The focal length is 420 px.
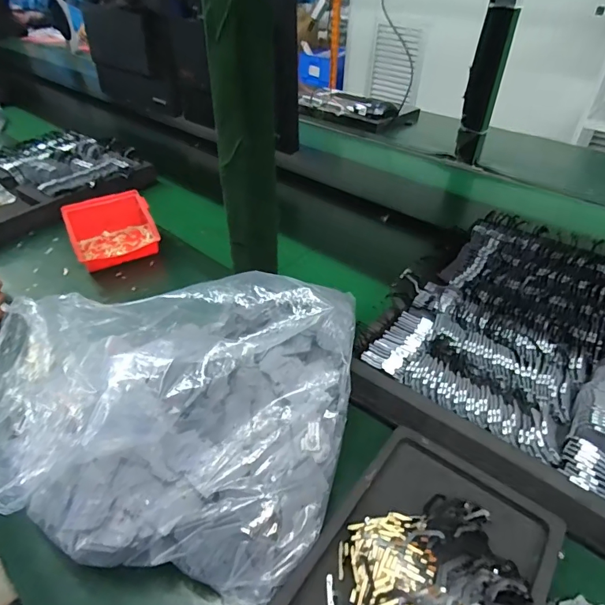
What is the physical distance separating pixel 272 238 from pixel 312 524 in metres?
0.33

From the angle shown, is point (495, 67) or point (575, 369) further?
point (495, 67)

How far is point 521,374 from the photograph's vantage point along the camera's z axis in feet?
1.45

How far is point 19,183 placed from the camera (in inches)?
38.90

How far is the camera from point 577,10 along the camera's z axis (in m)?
1.70

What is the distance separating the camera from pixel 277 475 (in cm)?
33.1

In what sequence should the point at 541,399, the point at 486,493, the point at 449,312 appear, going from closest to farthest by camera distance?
the point at 486,493 → the point at 541,399 → the point at 449,312

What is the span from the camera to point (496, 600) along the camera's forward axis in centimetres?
31.1

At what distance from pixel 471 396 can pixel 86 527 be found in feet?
1.14

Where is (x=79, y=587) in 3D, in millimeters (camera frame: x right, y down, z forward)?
(-174, 224, 333)

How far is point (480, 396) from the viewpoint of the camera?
0.42m

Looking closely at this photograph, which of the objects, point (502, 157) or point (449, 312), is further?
point (502, 157)

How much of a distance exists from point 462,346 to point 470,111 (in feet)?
2.23

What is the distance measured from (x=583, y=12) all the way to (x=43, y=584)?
2.35 metres

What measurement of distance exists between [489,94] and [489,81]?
0.03 m

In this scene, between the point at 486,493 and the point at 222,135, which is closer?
the point at 486,493

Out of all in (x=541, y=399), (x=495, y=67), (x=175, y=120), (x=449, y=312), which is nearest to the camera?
(x=541, y=399)

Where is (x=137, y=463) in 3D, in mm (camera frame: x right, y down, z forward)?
(-140, 137, 361)

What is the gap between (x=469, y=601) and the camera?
303 millimetres

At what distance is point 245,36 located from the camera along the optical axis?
15.49 inches

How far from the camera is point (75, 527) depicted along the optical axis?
0.31 metres

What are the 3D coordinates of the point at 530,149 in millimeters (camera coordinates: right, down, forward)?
(1013, -680, 1883)

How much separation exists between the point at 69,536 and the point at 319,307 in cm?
27.6
